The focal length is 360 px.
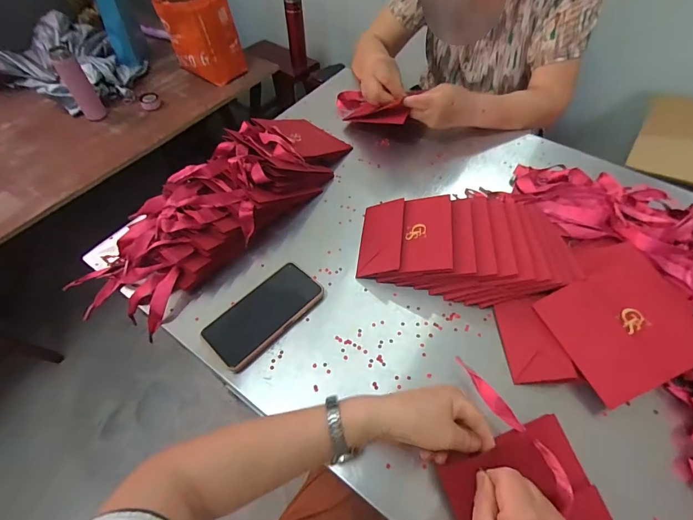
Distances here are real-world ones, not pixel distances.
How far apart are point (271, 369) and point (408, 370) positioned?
173mm

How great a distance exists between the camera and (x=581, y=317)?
0.448 meters

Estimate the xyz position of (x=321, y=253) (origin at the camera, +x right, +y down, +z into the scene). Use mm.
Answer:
(-39, -11, 563)

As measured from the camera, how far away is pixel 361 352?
18.50 inches

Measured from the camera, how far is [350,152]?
70.5 cm

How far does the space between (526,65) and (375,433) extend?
33.33 inches

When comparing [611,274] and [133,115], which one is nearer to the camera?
[611,274]

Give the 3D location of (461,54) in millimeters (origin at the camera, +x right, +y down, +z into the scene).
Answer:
(280, -502, 876)

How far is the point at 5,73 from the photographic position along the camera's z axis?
54.56 inches

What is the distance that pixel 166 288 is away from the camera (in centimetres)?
50.0

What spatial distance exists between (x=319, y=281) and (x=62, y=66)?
1211 millimetres

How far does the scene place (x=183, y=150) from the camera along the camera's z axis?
4.237ft

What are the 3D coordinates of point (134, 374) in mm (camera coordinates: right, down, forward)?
(-729, 394, 1239)

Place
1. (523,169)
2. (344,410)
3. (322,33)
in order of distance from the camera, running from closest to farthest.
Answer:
(344,410)
(523,169)
(322,33)

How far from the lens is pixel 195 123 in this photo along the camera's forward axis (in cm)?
126.0

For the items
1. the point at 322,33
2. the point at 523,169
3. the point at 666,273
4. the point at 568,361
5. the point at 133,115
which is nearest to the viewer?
the point at 568,361

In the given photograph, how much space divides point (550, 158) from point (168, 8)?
1.251 metres

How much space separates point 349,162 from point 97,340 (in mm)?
1134

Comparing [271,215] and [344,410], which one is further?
[271,215]

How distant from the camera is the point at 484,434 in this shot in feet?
1.215

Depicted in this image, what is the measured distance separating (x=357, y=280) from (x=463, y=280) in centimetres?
15.0

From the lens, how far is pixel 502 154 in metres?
0.691

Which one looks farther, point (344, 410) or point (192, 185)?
point (192, 185)
